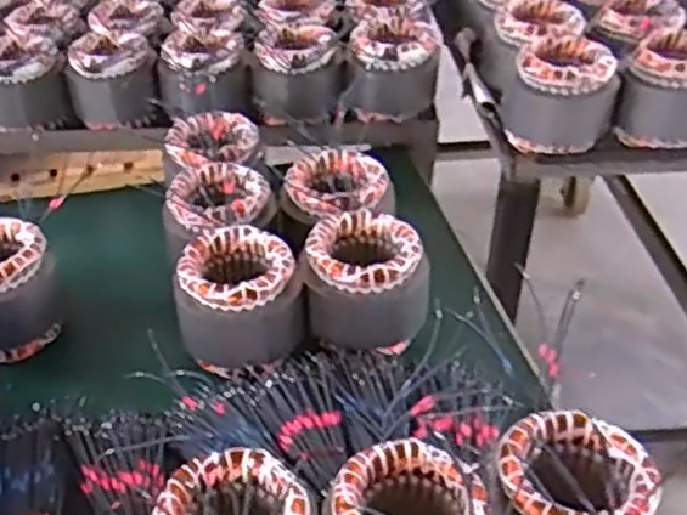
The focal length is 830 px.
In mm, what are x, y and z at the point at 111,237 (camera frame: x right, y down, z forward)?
(-393, -34, 1374)

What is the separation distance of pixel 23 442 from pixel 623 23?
108.1 cm

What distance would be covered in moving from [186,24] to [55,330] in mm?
661

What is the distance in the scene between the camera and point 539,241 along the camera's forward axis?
9.114ft

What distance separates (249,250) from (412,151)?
0.527 metres

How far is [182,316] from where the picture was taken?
960 millimetres

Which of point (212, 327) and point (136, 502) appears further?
point (212, 327)

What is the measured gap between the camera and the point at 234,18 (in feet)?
4.788

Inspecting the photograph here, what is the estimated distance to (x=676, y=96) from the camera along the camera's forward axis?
4.222 ft

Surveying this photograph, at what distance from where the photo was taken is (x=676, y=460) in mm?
1908

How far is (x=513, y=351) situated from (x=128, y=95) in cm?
72.1

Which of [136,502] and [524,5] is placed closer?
[136,502]

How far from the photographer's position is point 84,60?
4.302ft

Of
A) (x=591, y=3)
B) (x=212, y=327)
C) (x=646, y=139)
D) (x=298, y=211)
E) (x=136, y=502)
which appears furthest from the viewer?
(x=591, y=3)

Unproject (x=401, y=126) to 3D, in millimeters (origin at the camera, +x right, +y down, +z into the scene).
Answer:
(93, -217, 1425)

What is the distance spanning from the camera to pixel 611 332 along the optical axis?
230.7 cm

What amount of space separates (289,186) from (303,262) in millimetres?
138

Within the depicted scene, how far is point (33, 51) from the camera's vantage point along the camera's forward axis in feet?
4.314

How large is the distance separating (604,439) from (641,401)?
1440 millimetres

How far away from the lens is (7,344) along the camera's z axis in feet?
3.232

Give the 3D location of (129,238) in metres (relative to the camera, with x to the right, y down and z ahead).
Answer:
(-0.370, -0.033, 1.407)

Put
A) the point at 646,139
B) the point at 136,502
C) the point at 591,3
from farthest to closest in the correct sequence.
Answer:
the point at 591,3 → the point at 646,139 → the point at 136,502

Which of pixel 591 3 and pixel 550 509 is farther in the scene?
pixel 591 3
